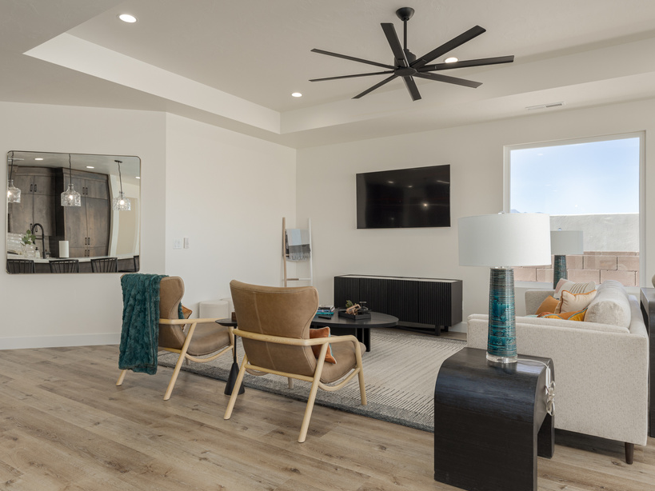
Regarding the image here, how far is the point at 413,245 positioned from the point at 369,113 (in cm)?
188

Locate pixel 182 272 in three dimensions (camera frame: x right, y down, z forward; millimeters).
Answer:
(-1733, 322, 5389)

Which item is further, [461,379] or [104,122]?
[104,122]

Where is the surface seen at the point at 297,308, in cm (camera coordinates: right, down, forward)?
(-17, 36, 257)

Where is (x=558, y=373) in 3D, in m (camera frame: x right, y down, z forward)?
(1.21, 0.67, 2.26)

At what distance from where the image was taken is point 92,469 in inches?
88.4

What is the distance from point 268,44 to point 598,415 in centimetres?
381

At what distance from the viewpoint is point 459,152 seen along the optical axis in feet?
18.8

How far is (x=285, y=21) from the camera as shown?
367cm

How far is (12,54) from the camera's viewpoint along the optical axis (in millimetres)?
3706

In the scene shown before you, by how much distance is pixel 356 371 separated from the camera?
2.97 metres

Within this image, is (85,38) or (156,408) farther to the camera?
(85,38)

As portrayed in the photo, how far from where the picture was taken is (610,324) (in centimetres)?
231

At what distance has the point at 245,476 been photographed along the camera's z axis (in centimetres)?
216

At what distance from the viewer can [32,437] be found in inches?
103

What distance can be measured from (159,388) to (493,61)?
11.7ft

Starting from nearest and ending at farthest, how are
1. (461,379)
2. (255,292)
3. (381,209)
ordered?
(461,379) → (255,292) → (381,209)

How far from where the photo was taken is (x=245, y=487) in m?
2.06

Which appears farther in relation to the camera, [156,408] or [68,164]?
[68,164]

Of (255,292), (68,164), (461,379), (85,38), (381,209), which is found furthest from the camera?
(381,209)

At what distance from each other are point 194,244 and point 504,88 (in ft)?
13.0

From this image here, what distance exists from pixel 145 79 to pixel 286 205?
2.93m

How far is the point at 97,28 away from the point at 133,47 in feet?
1.35
